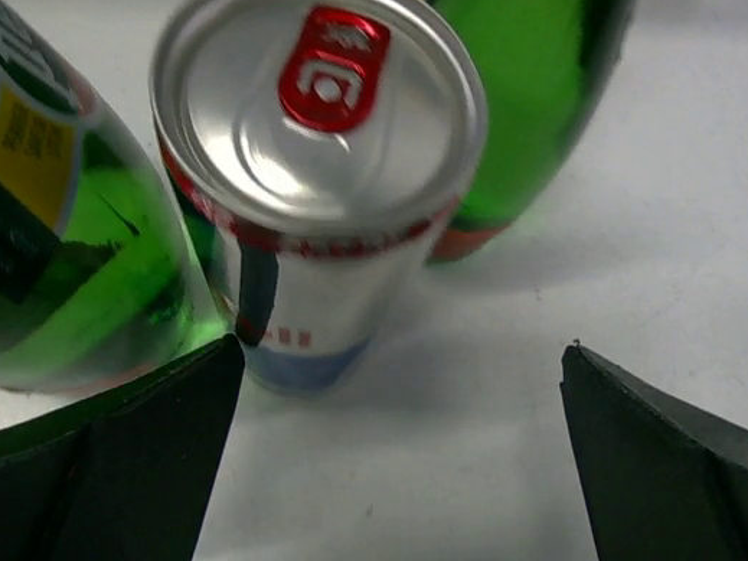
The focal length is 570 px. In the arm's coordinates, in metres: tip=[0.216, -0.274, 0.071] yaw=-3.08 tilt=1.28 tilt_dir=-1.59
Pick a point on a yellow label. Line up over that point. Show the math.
Yellow label: at (25, 150)
Where the gripper would land: (362, 398)
Gap right in the picture ≈ -0.074 m
Gap up in the picture ≈ 0.014 m
Picture right, in the arm's axes = (cos(yaw), sin(yaw)) = (cos(-3.08), sin(-3.08)) = (-0.998, -0.062)
Picture up, in the arm's axes = (-sin(yaw), cos(yaw)) = (0.062, -0.998)
Move = gap right * picture right + gap up * picture up = -0.074 * (-0.998, -0.062) + 0.014 * (0.062, -0.998) = (0.075, -0.009) m
Goal = tip + move = (0.216, -0.274) + (0.075, -0.009) = (0.291, -0.283) m
Distance to move = sqrt(0.075^2 + (-0.009)^2) = 0.076 m
Already lined up (within 0.02 m)? 0.076 >= 0.02, so no
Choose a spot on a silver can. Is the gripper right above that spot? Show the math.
Silver can: at (319, 107)
Where the gripper would land: (362, 398)
Gap right in the picture ≈ -0.029 m
Gap up in the picture ≈ 0.018 m
Picture right, in the arm's axes = (cos(yaw), sin(yaw)) = (cos(-3.08), sin(-3.08)) = (-0.998, -0.062)
Picture up, in the arm's axes = (-sin(yaw), cos(yaw)) = (0.062, -0.998)
Move = gap right * picture right + gap up * picture up = -0.029 * (-0.998, -0.062) + 0.018 * (0.062, -0.998) = (0.030, -0.016) m
Goal = tip + move = (0.216, -0.274) + (0.030, -0.016) = (0.246, -0.290) m
Distance to move = sqrt(0.030^2 + (-0.016)^2) = 0.034 m
Lined up (within 0.02 m)? 0.034 >= 0.02, so no
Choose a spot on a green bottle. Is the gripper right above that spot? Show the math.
Green bottle: at (536, 9)
Where the gripper would land: (362, 398)
Gap right in the picture ≈ 0.016 m
Gap up in the picture ≈ 0.063 m
Picture right, in the arm's axes = (cos(yaw), sin(yaw)) = (cos(-3.08), sin(-3.08)) = (-0.998, -0.062)
Picture up, in the arm's axes = (-sin(yaw), cos(yaw)) = (0.062, -0.998)
Move = gap right * picture right + gap up * picture up = 0.016 * (-0.998, -0.062) + 0.063 * (0.062, -0.998) = (-0.012, -0.064) m
Goal = tip + move = (0.216, -0.274) + (-0.012, -0.064) = (0.204, -0.338) m
Distance to move = sqrt((-0.012)^2 + (-0.064)^2) = 0.065 m
Lined up (within 0.02 m)? 0.065 >= 0.02, so no
